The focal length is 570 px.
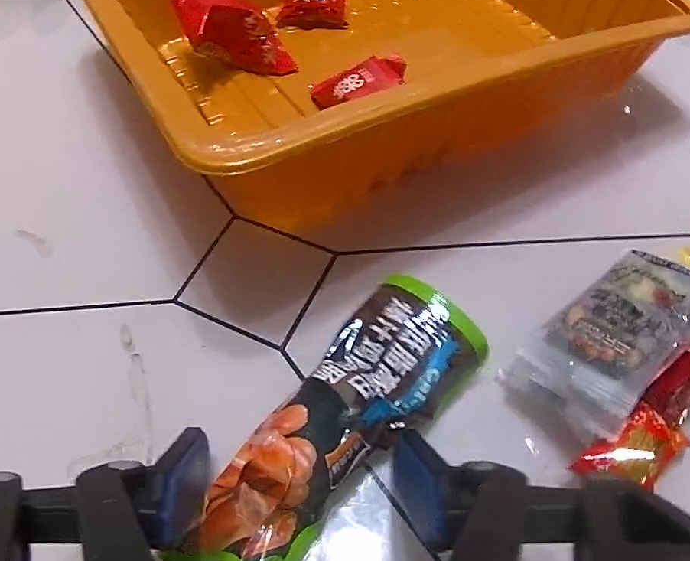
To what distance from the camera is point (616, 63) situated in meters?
0.241

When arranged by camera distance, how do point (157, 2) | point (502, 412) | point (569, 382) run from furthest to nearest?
point (157, 2)
point (502, 412)
point (569, 382)

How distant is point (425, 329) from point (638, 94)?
23.1 cm

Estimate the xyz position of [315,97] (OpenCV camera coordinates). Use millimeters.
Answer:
(-13, -86, 259)

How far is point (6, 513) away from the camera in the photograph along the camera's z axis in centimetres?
7.3

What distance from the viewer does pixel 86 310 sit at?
0.657 ft

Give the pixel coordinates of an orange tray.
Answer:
(546, 70)

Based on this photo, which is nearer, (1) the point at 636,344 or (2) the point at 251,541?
(2) the point at 251,541

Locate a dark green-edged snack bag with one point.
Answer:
[355,392]

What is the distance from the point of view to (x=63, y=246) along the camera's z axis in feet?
0.713

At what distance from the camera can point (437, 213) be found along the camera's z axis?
0.231 m

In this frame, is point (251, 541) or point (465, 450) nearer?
point (251, 541)

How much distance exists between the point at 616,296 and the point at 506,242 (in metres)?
0.056

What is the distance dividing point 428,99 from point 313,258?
78 millimetres

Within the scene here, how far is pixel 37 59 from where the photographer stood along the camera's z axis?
300 mm

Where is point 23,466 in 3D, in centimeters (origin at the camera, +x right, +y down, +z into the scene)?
(-10.8, 6.3, 16.4)

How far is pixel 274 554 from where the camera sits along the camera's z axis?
135 millimetres

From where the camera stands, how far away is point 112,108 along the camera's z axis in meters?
0.269

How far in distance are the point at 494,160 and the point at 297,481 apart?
174mm
